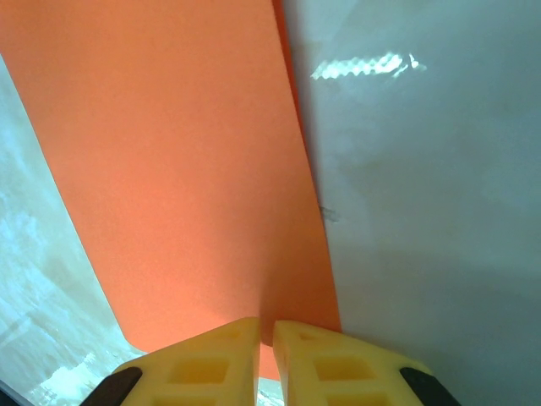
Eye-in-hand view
1. Find which of the point at (35,236) and the point at (221,135) lies farther from the camera.
the point at (35,236)
2. How much distance separates the camera from the point at (528,180)? Measure in cm.
around 4.9 centimeters
3. Given the point at (122,291) and the point at (297,372), return the one farther from the camera.
the point at (122,291)
4. Give the depth of the point at (193,217) relative to the camera. Measure in cm.
around 8.6 centimeters
